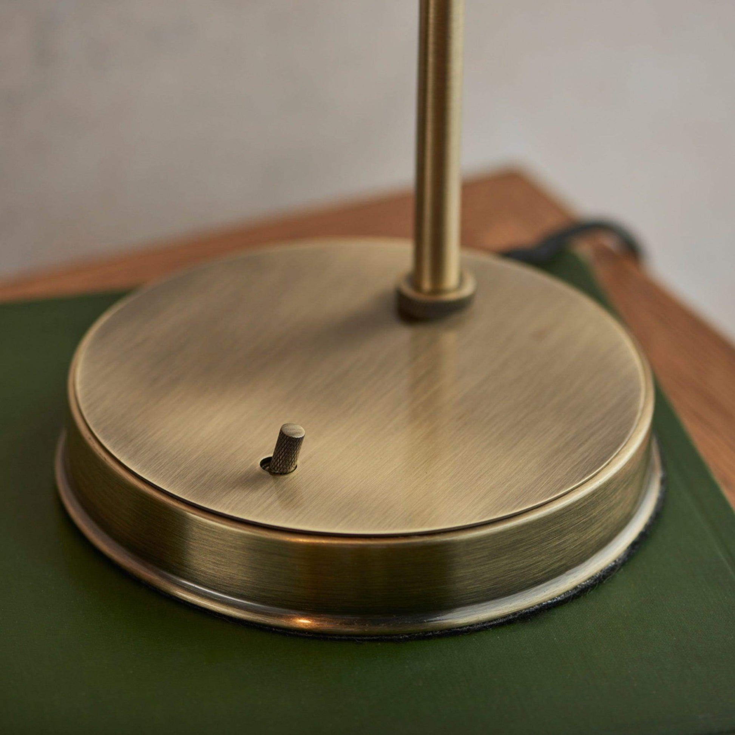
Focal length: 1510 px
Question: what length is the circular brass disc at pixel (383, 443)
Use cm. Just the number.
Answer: 15.6

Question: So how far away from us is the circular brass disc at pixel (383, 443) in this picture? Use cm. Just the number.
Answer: 39.4

